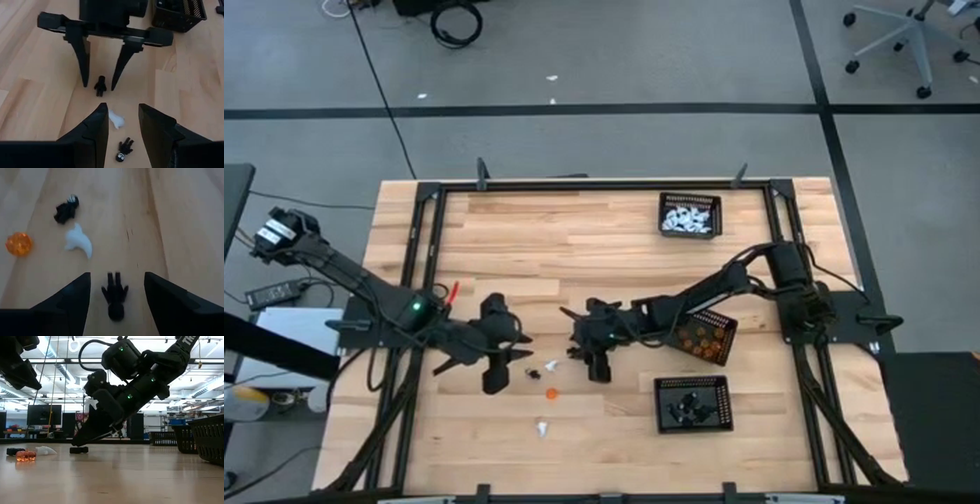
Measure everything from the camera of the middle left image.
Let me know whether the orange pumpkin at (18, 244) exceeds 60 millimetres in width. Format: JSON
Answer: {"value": false}
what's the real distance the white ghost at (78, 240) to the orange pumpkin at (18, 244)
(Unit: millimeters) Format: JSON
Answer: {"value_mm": 59}
